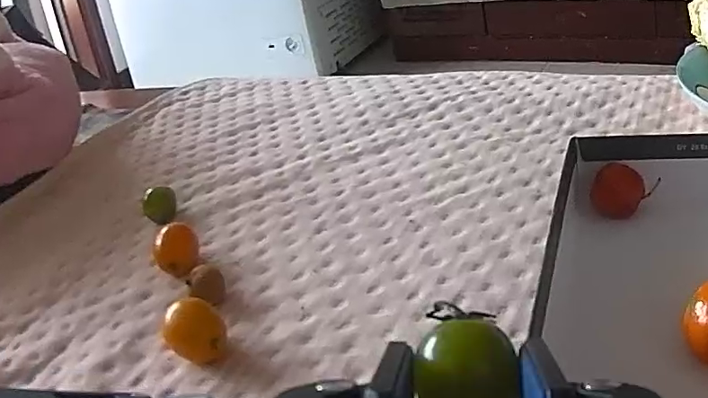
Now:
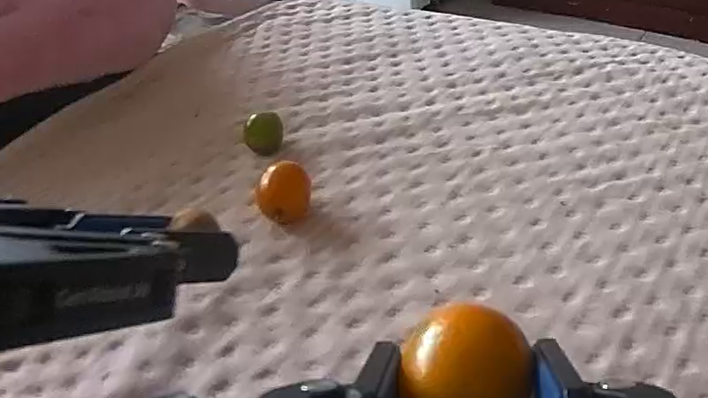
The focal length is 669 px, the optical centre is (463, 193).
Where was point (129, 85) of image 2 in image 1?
[49, 182]
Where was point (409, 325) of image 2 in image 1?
[280, 341]
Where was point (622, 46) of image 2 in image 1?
[476, 77]
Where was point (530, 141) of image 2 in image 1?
[386, 174]
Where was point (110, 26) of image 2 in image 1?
[24, 131]
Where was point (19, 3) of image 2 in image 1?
out of view
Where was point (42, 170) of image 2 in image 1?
out of view
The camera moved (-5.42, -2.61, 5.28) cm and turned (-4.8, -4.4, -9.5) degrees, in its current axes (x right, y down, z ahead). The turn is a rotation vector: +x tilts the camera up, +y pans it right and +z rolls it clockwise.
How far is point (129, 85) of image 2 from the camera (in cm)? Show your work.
In image 1: (49, 182)
Lens distortion: too large to triangulate
Depth by eye ≈ 50.9 cm
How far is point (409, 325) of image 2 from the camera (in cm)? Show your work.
In image 1: (280, 341)
Lens distortion: too large to triangulate
Depth by eye ≈ 29.1 cm
